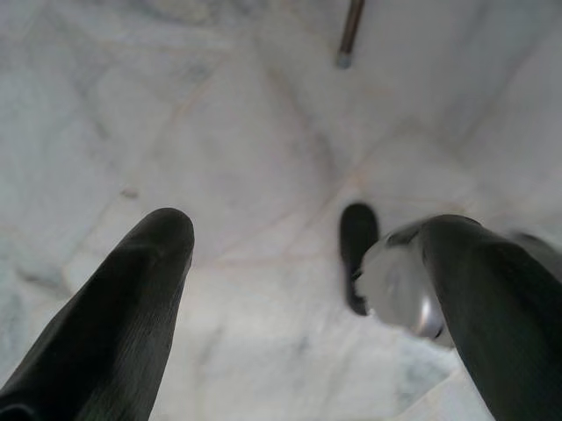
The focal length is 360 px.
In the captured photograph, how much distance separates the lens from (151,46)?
2.017ft

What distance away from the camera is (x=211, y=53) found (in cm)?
60.9

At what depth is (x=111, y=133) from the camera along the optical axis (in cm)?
62.8

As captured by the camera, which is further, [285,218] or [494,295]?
[285,218]

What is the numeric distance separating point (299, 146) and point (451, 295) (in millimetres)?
536

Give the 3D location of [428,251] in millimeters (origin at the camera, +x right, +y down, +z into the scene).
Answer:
(40, 11, 98)

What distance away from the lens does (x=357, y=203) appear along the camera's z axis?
1.987ft

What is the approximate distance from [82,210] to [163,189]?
157 millimetres

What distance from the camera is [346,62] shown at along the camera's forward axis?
1.918 ft

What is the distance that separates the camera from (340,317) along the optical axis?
618 mm

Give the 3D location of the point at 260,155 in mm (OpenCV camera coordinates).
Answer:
(-40, -91, 611)

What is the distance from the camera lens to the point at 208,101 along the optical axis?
2.010 ft

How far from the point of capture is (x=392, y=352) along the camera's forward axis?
24.32 inches

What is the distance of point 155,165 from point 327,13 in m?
0.387

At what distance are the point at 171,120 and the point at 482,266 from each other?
616 millimetres

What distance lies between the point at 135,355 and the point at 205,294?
1.938 ft

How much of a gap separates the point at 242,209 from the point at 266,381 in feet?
1.013

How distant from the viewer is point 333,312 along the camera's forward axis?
0.618 m

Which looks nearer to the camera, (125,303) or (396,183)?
(125,303)

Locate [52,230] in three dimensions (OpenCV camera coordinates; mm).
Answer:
(-420, 38, 646)

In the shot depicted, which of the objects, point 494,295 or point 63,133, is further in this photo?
point 63,133
